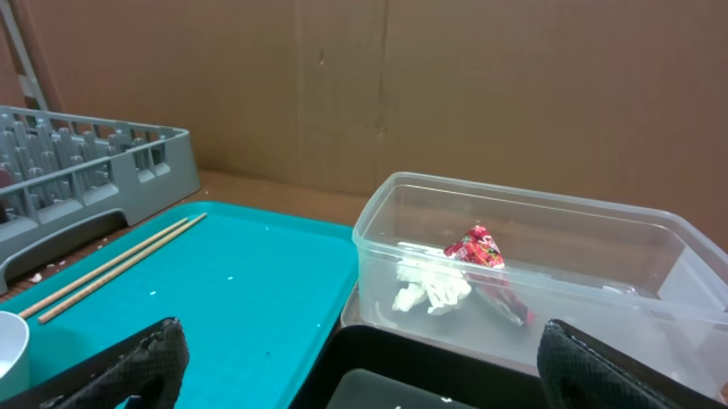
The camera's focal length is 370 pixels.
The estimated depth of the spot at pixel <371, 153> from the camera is 63cm.
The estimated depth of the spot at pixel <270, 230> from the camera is 52cm.
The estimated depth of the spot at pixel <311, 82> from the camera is 61cm.
